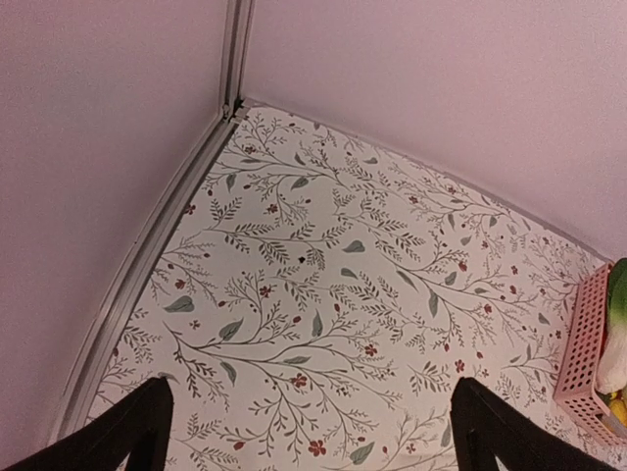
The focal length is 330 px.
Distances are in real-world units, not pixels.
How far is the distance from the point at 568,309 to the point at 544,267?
9.4 cm

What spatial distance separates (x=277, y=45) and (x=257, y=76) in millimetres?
71

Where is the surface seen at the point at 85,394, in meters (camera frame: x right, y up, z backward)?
(-0.231, -0.168, -0.263)

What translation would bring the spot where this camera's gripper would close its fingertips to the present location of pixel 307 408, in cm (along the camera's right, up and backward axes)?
(-0.4, -13.2, -22.1)

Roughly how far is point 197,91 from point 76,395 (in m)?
0.414

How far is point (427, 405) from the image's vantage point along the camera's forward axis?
341mm

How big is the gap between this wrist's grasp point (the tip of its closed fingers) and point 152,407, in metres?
0.048

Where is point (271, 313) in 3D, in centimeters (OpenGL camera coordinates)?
(-4.2, -9.1, -36.1)

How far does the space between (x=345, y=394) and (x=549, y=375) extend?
0.343m

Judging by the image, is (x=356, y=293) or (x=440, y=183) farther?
(x=440, y=183)

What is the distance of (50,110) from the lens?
0.578 ft

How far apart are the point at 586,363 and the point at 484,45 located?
48.5cm

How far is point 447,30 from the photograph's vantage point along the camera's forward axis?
378mm

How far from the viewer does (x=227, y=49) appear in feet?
1.497

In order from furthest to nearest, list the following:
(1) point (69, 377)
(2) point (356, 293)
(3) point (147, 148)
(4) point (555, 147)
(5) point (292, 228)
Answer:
(4) point (555, 147), (5) point (292, 228), (2) point (356, 293), (3) point (147, 148), (1) point (69, 377)

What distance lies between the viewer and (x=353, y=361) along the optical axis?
0.353 meters

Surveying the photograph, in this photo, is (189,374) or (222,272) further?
(222,272)

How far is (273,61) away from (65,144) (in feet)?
1.215

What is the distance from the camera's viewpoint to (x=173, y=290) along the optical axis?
346mm

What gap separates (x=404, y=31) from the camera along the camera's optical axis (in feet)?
1.310

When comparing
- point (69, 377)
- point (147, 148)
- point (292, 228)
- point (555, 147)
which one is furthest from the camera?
point (555, 147)

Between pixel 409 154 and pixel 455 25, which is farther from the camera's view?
pixel 409 154

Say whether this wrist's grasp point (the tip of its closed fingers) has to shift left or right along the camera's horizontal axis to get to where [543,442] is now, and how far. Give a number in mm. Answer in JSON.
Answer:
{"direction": "right", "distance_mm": 53}

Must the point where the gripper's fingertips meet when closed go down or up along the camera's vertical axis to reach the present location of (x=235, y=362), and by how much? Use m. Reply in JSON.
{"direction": "down", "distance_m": 0.084}

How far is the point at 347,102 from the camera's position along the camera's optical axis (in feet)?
1.708

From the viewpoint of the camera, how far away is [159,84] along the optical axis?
319 millimetres

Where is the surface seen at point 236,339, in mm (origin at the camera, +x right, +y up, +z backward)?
(-78, -114, -337)
